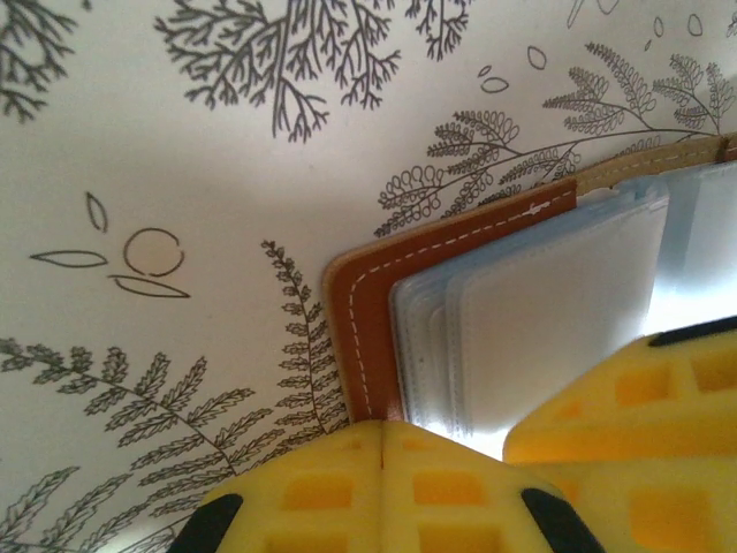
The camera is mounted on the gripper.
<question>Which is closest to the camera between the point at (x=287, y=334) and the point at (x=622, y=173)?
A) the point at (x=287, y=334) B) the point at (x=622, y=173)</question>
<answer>A</answer>
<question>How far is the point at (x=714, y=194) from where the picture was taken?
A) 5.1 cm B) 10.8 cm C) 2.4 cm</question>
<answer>B</answer>
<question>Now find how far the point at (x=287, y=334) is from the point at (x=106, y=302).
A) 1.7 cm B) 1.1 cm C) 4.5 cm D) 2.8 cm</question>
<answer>D</answer>
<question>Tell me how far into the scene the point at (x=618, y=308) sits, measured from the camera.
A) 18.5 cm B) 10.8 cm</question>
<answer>B</answer>
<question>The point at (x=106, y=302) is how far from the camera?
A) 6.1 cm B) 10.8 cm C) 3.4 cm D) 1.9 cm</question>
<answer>A</answer>
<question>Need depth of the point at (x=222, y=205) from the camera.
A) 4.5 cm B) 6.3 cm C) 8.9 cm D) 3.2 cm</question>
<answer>B</answer>
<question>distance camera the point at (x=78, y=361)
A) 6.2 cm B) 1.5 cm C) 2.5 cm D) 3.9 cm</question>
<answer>A</answer>
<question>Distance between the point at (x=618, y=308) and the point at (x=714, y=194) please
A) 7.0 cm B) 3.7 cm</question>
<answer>B</answer>
